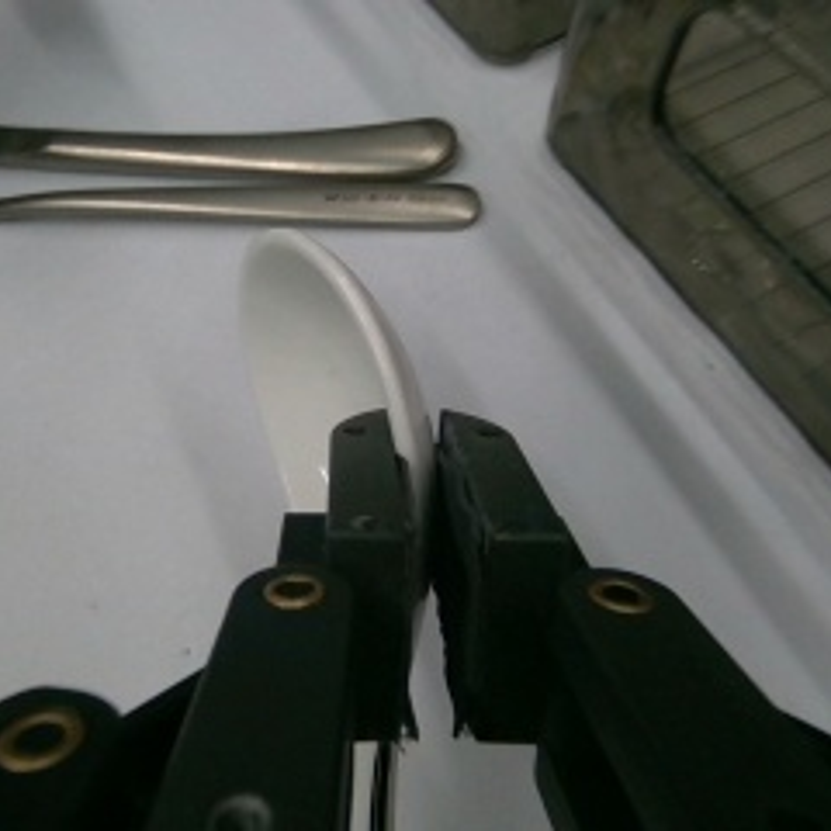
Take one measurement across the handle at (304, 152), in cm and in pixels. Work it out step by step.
True size ≈ 11.0 cm
Opposite edges: (36, 163), (455, 147)
Apparent size = √((455 - 36)² + (163 - 147)²) = 419 px
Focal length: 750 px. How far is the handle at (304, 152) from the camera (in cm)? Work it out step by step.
Distance = focal length × true size / apparent size = 750 × 11.0 / 419 = 19.7 cm
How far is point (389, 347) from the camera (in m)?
0.107
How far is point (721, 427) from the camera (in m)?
0.156
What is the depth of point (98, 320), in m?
0.179
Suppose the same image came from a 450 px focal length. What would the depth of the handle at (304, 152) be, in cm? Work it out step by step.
Distance = focal length × true size / apparent size = 450 × 11.0 / 419 = 11.8 cm
